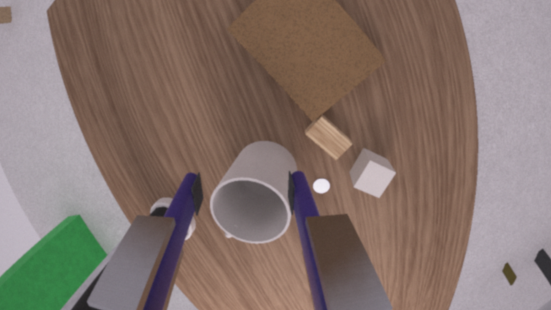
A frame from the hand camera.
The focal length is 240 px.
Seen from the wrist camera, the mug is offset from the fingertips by three millimetres to the right.
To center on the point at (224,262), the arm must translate left.
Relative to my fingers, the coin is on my right.
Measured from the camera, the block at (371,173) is two hundred seventy-six millimetres away.
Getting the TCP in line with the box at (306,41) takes sixty-five millimetres to the right and ninety-eight millimetres up.
